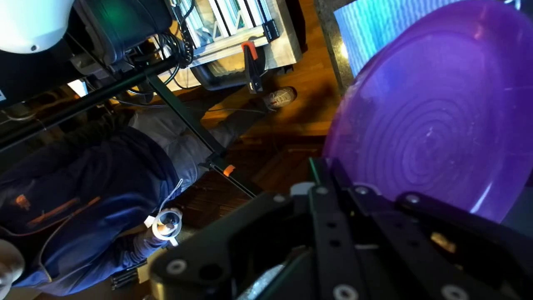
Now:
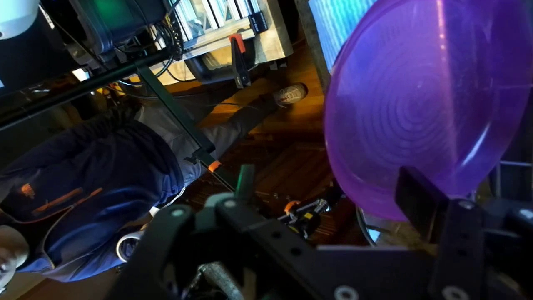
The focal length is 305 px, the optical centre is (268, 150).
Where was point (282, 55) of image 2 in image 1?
[293, 60]
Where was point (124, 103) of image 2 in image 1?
[118, 112]
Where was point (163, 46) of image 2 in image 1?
[167, 54]
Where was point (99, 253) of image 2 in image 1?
[98, 264]
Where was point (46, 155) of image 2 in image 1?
[39, 165]
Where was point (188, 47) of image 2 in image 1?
[195, 55]
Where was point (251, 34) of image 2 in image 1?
[265, 41]
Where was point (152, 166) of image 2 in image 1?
[149, 173]
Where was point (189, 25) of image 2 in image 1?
[197, 34]
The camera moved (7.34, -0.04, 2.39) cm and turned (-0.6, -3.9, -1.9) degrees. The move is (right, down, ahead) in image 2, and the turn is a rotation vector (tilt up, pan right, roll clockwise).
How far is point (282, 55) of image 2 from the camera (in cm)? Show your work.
Same point in image 1: (293, 60)
Lens distortion: small
Corrected for the turn = (293, 60) rotated by (0.6, 3.9, 1.9) degrees = (317, 57)
Parallax in x = 317 - 282 = 35 px
Pixels from centre = 317 - 268 = 49 px
Depth = (focal length * move right - pixels from centre * move ahead) / parallax = (305 * 7.34 - 49 * 2.39) / 35 = (2238.7 - 117.11) / 35 = 2121.59 / 35 = 60.6 cm
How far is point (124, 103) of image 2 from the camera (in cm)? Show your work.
Same point in image 1: (118, 112)
Lens distortion: small
Corrected for the turn = (118, 112) rotated by (0.6, 3.9, 1.9) degrees = (144, 105)
Parallax in x = 144 - 124 = 20 px
Pixels from centre = 144 - 268 = -124 px
Depth = (focal length * move right - pixels from centre * move ahead) / parallax = (305 * 7.34 - (-124) * 2.39) / 20 = (2238.7 - (-296.36)) / 20 = 2535.06 / 20 = 126.8 cm
